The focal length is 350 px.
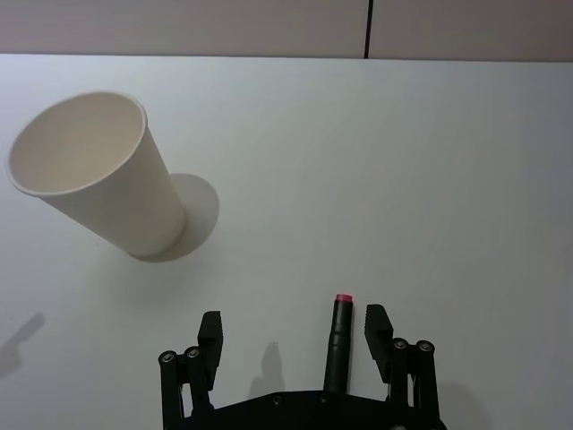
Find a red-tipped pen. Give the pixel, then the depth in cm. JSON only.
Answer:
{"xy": [339, 345], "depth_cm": 23.4}

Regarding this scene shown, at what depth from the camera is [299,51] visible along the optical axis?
0.411m

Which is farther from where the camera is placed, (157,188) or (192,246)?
(192,246)

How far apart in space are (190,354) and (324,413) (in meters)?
0.062

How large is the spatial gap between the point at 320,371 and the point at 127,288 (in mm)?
167

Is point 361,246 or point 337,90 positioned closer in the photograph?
point 361,246

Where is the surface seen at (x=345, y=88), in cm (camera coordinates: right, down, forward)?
(6.6, -13.7, 37.8)

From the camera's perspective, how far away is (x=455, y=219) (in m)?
0.288

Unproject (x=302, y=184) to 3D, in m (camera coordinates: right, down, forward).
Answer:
(0.017, -0.028, 0.322)

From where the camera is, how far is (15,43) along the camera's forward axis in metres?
0.460

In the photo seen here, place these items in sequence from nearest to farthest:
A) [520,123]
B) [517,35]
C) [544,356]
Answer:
[544,356], [520,123], [517,35]

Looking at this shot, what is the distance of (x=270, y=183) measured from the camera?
32.7 centimetres

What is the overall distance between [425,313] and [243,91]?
29.2cm

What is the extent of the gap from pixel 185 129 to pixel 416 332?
293 mm

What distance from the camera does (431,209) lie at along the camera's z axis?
29.5cm

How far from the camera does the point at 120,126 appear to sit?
26.3cm

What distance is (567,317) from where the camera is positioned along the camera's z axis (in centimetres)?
24.2

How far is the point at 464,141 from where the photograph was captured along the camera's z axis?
1.072 ft
